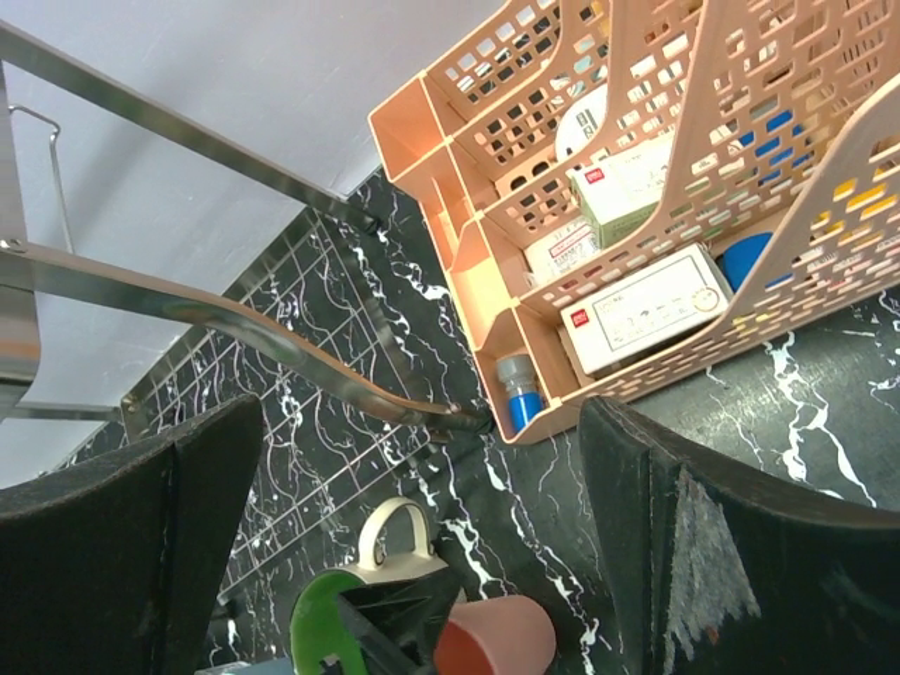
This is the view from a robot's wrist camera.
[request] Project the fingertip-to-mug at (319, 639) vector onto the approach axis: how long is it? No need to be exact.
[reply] 16 millimetres.
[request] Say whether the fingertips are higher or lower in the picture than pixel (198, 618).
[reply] Higher.
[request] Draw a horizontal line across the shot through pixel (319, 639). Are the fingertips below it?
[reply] No.
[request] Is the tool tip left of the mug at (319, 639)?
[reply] No.
